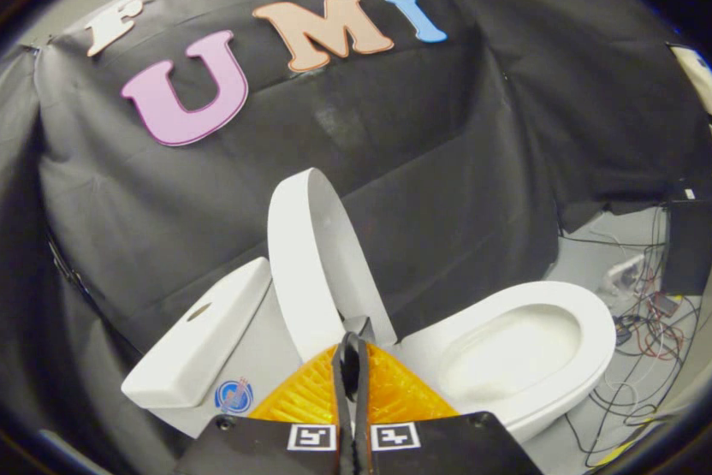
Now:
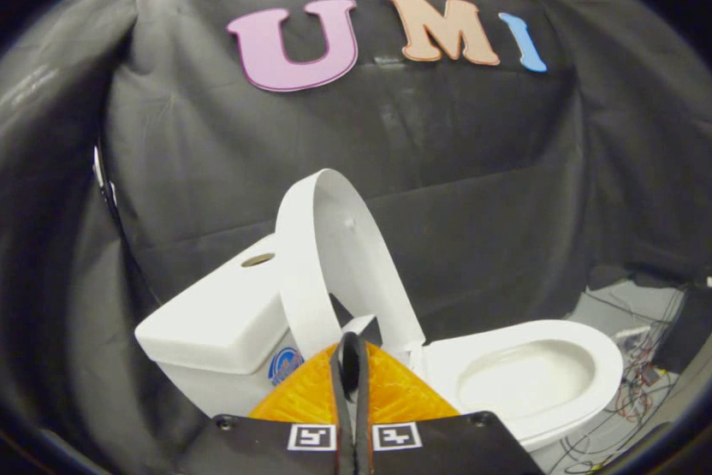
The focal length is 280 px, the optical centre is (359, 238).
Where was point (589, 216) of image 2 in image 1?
[539, 167]
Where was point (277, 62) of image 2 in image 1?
[176, 115]
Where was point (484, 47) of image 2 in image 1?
[374, 35]
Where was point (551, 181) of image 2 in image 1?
[487, 145]
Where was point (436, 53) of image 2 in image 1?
[323, 57]
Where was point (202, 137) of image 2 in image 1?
[134, 207]
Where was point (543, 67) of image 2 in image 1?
[443, 35]
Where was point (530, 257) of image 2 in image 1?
[490, 224]
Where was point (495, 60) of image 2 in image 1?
[389, 44]
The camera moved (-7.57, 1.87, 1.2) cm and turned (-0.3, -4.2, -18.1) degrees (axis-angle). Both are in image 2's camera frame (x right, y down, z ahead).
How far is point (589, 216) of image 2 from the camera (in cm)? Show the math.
In image 1: (539, 167)
Lens distortion: too large to triangulate
Estimated depth ≈ 85.3 cm
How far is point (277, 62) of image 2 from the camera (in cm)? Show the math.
In image 1: (176, 115)
Lens distortion: too large to triangulate
Estimated depth ≈ 46.5 cm
